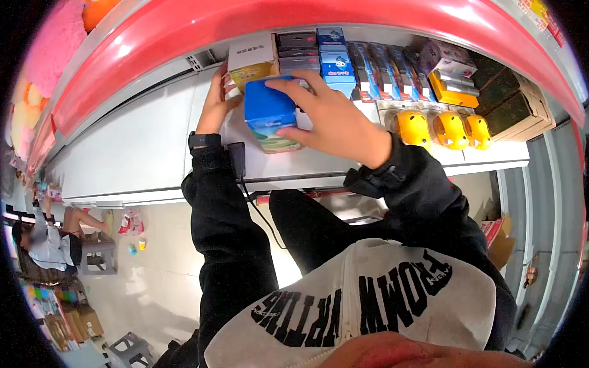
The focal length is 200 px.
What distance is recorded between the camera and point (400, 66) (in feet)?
1.294

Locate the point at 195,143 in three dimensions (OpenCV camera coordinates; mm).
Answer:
(-191, -77, 339)

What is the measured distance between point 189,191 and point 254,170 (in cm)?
13.9

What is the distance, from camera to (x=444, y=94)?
13.81 inches

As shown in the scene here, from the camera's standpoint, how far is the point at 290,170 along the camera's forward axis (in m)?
0.399

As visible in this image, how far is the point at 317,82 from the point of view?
9.00 inches

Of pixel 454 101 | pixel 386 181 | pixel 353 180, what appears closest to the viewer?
pixel 386 181

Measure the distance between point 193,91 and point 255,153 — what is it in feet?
0.872

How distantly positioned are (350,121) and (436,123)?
0.302m

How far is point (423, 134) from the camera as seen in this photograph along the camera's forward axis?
31.7cm

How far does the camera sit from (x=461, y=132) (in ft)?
0.992

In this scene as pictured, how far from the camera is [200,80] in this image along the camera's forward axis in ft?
1.432

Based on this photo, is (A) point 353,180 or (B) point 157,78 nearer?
(A) point 353,180

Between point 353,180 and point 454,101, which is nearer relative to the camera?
point 353,180

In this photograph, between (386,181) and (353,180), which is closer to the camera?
(386,181)

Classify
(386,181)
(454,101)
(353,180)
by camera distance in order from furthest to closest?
(454,101), (353,180), (386,181)

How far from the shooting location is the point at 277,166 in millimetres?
398

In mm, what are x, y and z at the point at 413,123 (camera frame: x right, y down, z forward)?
(231, -116, 318)

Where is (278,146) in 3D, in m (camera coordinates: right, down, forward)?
(-0.029, -0.069, 0.355)

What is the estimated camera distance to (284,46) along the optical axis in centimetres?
32.0

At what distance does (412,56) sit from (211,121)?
545 millimetres

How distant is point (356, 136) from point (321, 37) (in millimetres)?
270

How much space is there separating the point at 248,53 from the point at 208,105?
122mm
